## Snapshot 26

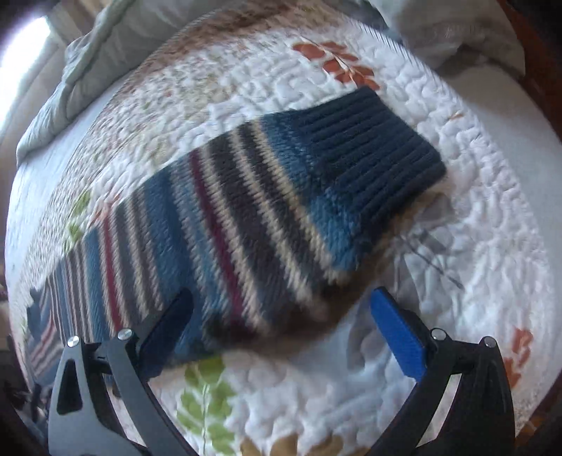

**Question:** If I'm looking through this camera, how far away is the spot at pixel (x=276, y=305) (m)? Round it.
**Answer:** 0.10 meters.

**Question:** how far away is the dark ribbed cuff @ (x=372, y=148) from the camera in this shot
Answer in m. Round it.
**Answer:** 0.12 meters.

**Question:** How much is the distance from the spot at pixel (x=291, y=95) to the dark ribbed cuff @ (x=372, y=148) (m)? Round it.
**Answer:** 0.09 meters.

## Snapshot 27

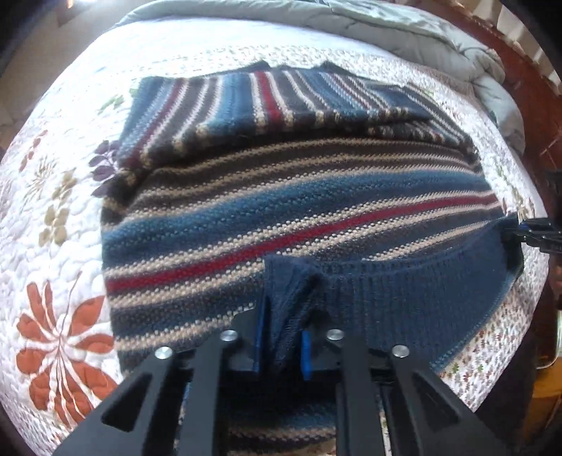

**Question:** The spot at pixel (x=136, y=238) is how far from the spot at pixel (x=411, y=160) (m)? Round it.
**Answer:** 0.27 meters.

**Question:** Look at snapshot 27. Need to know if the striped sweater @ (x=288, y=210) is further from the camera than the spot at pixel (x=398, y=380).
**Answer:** Yes.

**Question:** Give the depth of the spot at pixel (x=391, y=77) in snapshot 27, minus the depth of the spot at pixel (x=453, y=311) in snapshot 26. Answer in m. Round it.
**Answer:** 0.29 meters.

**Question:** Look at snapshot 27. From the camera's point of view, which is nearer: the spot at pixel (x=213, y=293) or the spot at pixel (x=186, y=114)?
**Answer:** The spot at pixel (x=213, y=293).

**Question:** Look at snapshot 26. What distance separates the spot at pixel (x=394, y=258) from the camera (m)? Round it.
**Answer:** 0.12 meters.

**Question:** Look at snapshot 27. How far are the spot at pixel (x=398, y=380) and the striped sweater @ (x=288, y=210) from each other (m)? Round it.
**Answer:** 0.12 meters.

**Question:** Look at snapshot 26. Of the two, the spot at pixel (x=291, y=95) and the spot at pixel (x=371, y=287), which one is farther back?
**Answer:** The spot at pixel (x=291, y=95).

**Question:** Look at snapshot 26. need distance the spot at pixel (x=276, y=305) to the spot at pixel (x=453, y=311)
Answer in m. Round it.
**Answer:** 0.12 meters.

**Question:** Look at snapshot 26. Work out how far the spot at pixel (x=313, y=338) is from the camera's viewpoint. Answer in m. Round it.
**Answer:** 0.11 meters.

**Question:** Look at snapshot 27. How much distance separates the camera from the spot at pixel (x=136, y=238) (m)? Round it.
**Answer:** 0.12 meters.

